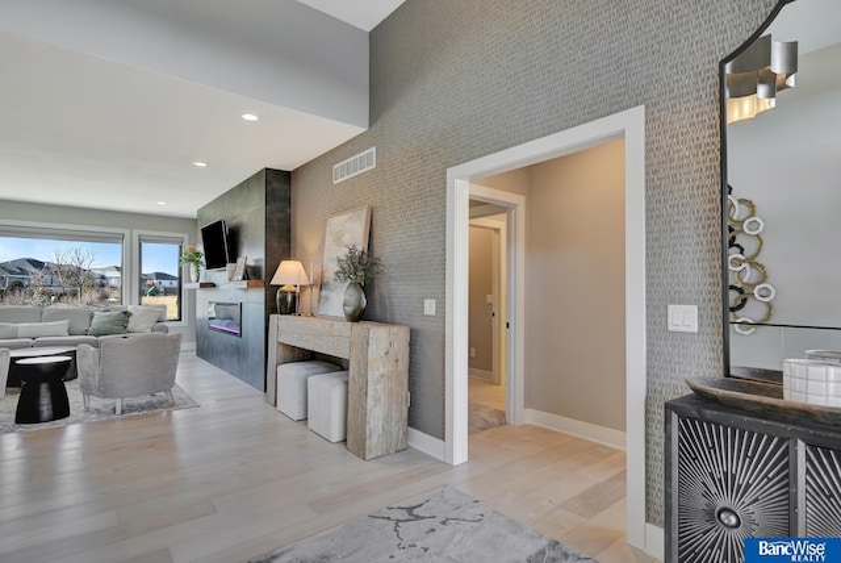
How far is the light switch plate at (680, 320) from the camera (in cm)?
190.2
